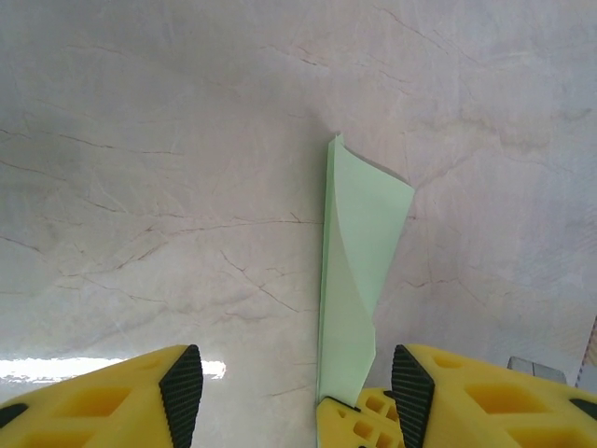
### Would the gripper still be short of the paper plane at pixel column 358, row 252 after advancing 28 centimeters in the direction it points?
No

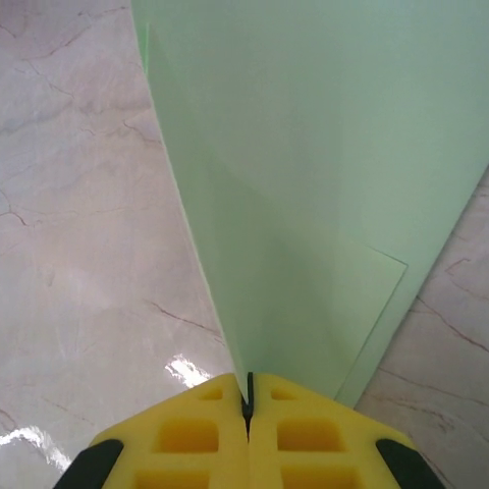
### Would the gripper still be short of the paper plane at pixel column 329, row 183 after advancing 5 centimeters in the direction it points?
No

